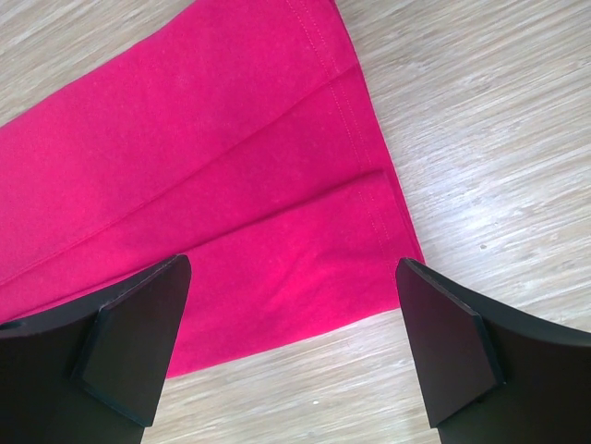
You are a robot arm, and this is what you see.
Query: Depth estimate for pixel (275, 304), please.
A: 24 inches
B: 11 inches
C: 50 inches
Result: B
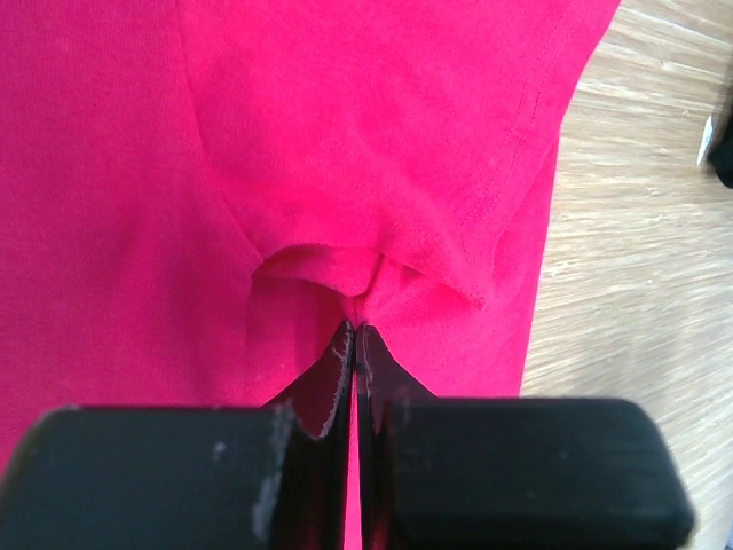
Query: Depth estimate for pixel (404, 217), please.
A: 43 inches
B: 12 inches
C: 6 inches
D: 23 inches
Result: C
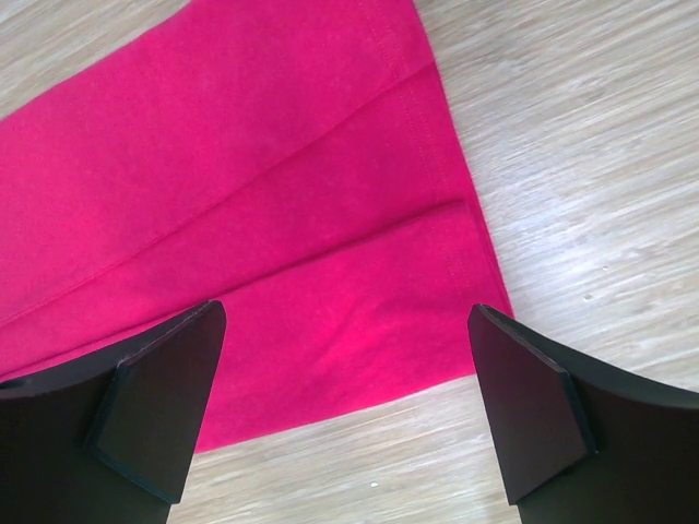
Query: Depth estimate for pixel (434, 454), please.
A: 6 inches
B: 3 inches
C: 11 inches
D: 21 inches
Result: C
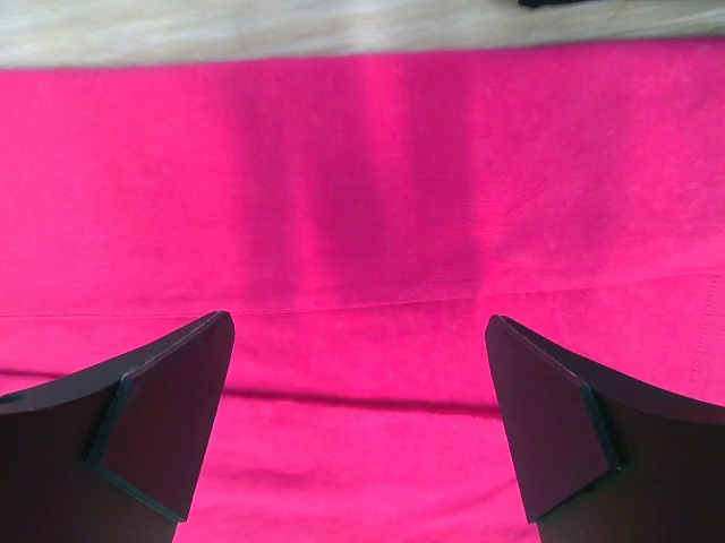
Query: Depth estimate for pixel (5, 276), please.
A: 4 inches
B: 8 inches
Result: B
